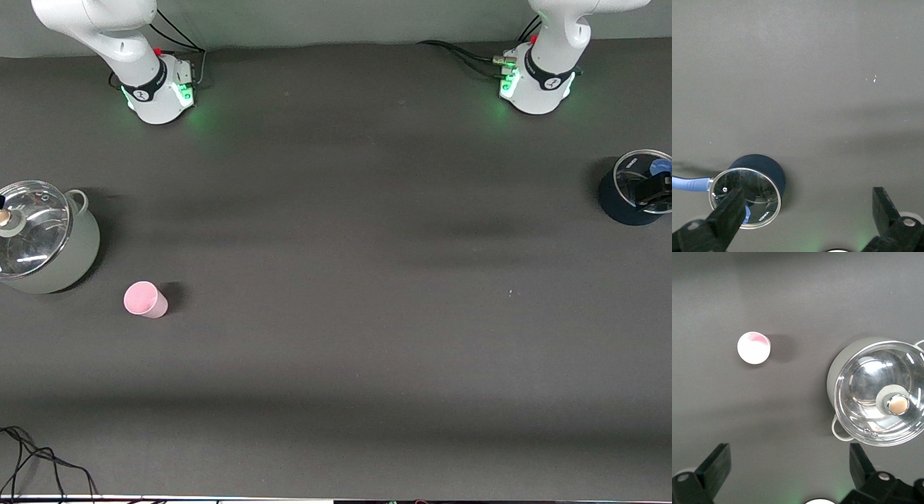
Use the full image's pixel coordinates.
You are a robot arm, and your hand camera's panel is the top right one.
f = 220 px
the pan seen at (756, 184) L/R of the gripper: left
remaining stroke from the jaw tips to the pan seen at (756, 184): 35 centimetres
